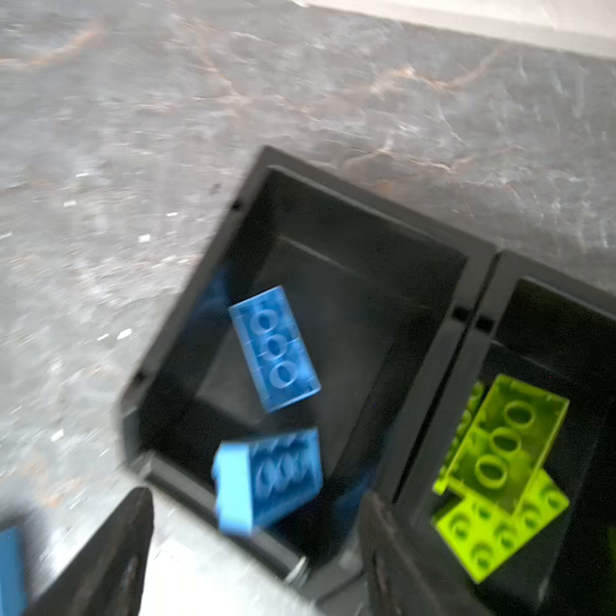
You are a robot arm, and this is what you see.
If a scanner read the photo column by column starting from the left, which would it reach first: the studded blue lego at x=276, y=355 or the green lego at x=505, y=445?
the studded blue lego
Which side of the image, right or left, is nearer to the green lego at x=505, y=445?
right
